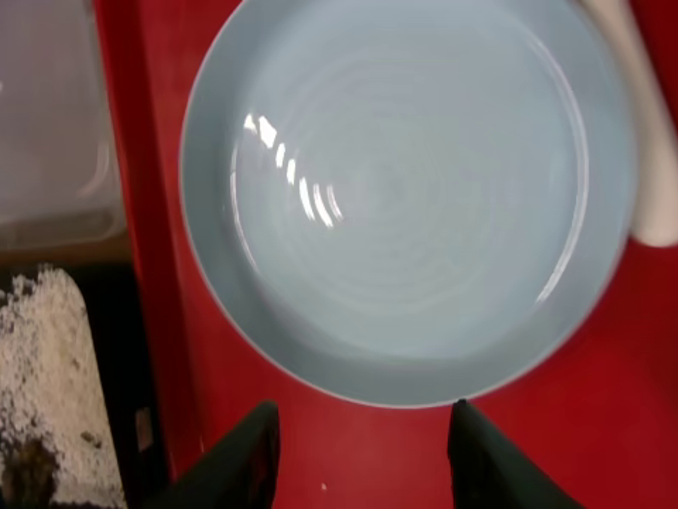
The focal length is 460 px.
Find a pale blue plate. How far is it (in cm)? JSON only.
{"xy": [407, 153], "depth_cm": 19.0}
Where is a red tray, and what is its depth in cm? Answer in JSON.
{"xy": [658, 417], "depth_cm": 17.4}
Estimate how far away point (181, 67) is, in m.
0.225
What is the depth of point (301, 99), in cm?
20.3
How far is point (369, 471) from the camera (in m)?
0.225
